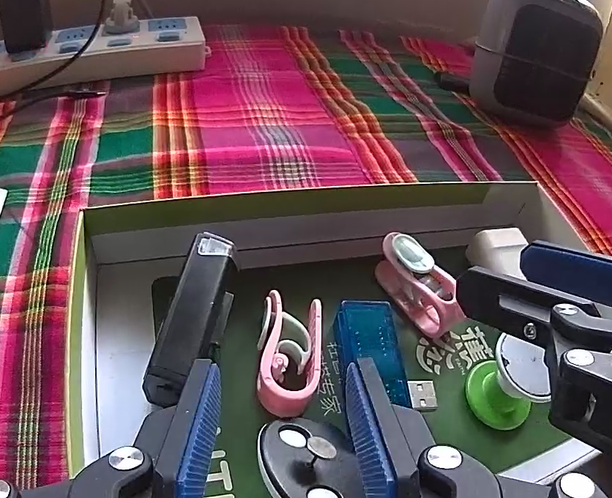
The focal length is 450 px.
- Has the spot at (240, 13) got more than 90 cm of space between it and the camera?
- no
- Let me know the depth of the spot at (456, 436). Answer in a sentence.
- Looking through the camera, the spot at (456, 436) is about 17 cm away.
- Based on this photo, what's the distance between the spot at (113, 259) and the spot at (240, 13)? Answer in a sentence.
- Measured in 3D, the distance from the spot at (113, 259) to the spot at (240, 13) is 39 cm.
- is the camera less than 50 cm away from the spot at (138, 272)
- yes
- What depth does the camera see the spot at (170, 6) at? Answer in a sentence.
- The spot at (170, 6) is at a depth of 45 cm.
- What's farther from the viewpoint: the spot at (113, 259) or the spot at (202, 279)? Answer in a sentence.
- Out of the spot at (113, 259) and the spot at (202, 279), the one further from the camera is the spot at (113, 259).
